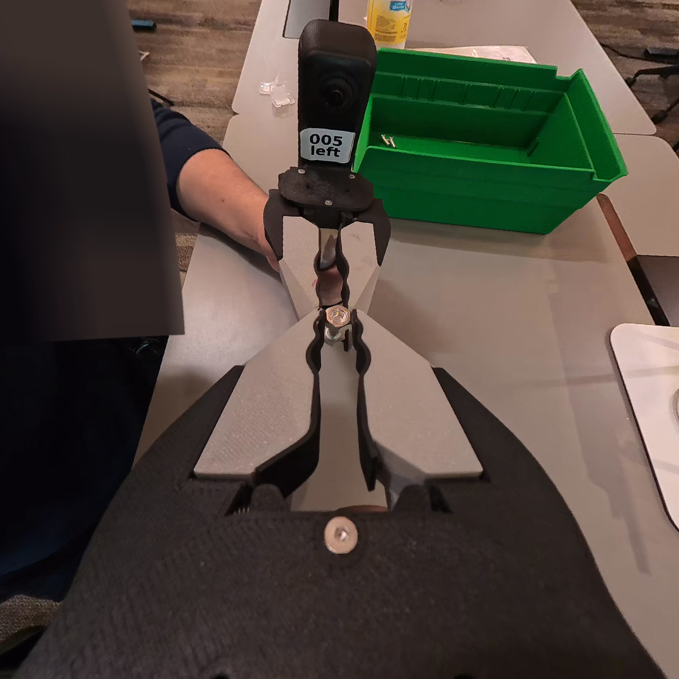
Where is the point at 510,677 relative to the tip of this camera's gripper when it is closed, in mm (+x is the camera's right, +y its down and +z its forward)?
(22, 58, -116)

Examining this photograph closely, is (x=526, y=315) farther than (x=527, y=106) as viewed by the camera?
No

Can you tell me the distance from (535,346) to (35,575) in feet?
2.127

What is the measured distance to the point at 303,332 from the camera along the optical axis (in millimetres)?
113

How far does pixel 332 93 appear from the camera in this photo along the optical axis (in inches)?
6.98

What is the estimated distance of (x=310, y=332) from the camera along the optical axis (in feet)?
0.371

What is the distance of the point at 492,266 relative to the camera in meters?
0.377

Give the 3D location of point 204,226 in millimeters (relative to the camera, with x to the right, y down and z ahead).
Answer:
(-181, -152, 383)

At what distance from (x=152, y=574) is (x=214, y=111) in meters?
2.308

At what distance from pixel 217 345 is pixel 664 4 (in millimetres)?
4868

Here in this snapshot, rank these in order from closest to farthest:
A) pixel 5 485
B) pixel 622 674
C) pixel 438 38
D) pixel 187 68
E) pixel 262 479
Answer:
pixel 622 674 < pixel 262 479 < pixel 5 485 < pixel 438 38 < pixel 187 68

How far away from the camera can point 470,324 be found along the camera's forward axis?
13.44 inches

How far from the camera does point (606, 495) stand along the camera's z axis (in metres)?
0.273

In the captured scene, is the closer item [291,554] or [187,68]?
[291,554]

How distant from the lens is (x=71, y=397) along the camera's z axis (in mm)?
275

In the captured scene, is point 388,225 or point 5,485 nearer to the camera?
point 388,225

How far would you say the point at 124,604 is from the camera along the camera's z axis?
0.137 ft

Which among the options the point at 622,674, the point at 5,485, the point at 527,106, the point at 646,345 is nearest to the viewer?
the point at 622,674

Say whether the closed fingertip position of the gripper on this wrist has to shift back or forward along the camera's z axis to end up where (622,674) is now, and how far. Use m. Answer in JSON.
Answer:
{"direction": "back", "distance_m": 0.115}

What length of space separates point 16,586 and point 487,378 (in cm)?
60.6

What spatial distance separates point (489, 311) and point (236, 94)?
57.1 cm

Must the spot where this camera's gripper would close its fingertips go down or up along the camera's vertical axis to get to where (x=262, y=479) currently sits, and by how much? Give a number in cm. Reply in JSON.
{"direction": "down", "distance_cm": 4.6}

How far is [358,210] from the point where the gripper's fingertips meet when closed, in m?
0.104

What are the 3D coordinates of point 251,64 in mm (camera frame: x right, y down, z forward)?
(-170, -531, 550)

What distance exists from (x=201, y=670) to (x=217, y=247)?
0.397 m

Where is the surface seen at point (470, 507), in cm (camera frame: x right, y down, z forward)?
(2.6, 3.4, 5.8)

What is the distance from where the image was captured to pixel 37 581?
1.134 ft
